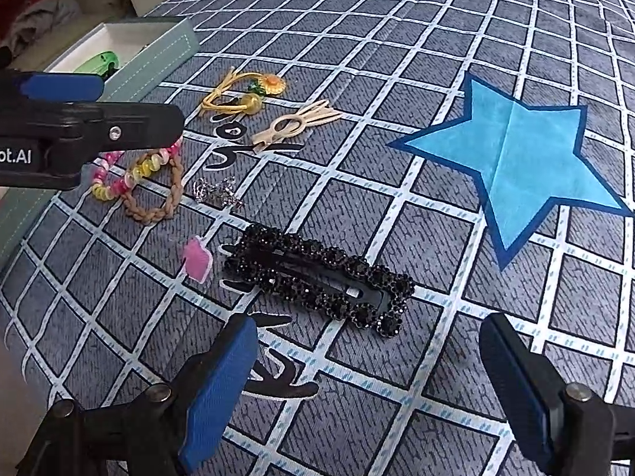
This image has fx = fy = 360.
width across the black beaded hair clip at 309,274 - 2.7 centimetres
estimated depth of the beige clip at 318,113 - 20.6 centimetres
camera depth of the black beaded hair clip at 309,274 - 15.0 centimetres
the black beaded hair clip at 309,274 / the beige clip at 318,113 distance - 10.3 centimetres
